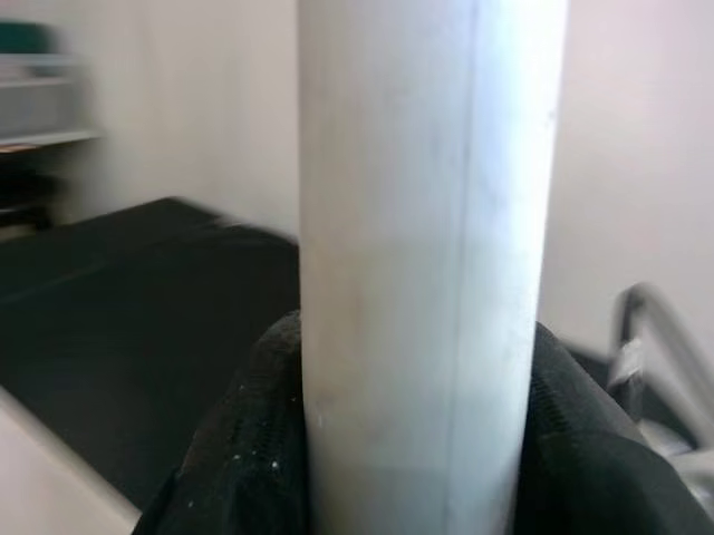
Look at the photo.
<question>how far away is the point at (376, 182) from the camera in this shot</question>
<answer>Its depth is about 0.05 m.</answer>
<question>In this picture, how far from the camera is the point at (533, 421)?</question>
<answer>Roughly 0.06 m from the viewpoint.</answer>
<question>Which one is more distant from the lens: the point at (100, 483) or the point at (143, 229)?</question>
<answer>I'd go with the point at (143, 229).</answer>
<question>In this image, which is closer: the point at (537, 265) or the point at (239, 164)?</question>
<answer>The point at (537, 265), I think.</answer>
<question>So how far away from us is the point at (66, 430) in this picture?</question>
<answer>I'd say 0.39 m.</answer>
<question>What's the as-the-crow-flies distance from the point at (537, 265) to the point at (533, 421)?</question>
<answer>approx 0.02 m</answer>
<question>What distance separates the point at (239, 164) from the point at (100, 483)?</question>
<answer>It's about 0.55 m.</answer>
